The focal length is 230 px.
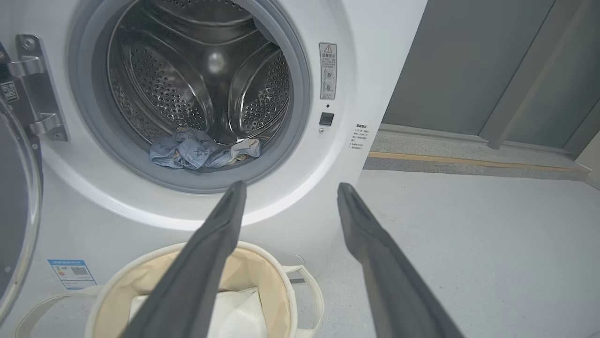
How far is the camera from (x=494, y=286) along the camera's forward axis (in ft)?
2.678

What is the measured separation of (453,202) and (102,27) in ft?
5.006

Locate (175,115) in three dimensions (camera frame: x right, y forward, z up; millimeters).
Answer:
(-410, 727, 212)

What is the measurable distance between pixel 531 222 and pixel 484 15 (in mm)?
1336

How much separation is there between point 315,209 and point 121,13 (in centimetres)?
44.7

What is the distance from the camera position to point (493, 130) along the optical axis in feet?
6.125

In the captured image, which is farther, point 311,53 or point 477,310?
point 477,310

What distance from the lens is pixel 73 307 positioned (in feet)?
1.641

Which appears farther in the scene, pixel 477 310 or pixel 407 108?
pixel 407 108

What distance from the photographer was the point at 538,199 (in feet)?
4.877

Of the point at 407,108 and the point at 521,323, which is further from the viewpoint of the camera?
the point at 407,108

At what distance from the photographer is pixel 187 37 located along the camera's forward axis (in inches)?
23.56

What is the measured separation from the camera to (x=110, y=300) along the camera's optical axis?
1.190 feet

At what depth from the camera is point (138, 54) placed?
612 millimetres

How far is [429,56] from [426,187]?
888 mm

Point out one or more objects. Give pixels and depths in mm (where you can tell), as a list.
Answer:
- white sheet (236, 311): 499 mm
- clothes (199, 152): 461 mm
- washing machine door (16, 202)
- basket (265, 277): 498 mm

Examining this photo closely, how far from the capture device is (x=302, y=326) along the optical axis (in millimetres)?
571

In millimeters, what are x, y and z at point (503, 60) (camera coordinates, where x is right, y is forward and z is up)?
(1511, 1620, 903)
